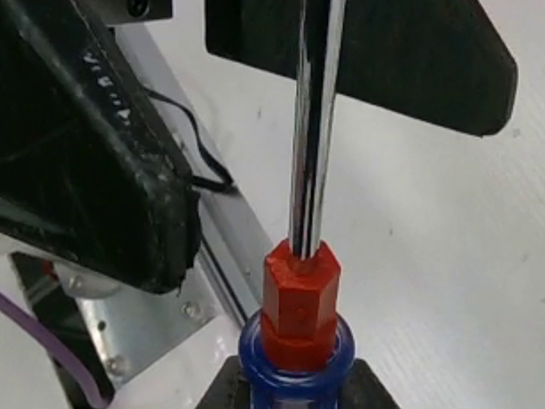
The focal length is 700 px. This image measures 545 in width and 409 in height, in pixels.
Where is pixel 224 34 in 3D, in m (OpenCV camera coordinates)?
(-0.011, -0.039, 0.168)

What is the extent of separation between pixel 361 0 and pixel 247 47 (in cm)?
3.6

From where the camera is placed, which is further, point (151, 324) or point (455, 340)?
point (151, 324)

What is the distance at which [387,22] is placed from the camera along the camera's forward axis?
0.440ft

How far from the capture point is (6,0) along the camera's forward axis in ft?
0.24

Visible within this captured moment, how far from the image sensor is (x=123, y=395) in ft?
1.37

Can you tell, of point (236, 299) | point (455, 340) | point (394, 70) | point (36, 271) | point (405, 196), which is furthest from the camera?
point (36, 271)

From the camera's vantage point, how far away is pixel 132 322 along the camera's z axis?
1.406 feet

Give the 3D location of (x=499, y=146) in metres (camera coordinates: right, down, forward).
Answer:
(0.121, -0.030, 0.371)

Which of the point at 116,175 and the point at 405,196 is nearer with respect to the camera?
the point at 116,175

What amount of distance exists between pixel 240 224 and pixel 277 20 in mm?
281

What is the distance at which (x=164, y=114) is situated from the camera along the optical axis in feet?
1.58

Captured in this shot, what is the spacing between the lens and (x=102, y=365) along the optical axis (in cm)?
43.0

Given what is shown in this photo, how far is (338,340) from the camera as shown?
5.02 inches

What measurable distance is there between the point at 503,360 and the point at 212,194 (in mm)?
205

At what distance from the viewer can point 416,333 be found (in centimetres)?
36.1

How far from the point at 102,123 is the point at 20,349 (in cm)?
43.4

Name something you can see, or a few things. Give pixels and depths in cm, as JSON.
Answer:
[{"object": "blue screwdriver", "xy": [302, 304], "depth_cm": 11.4}]
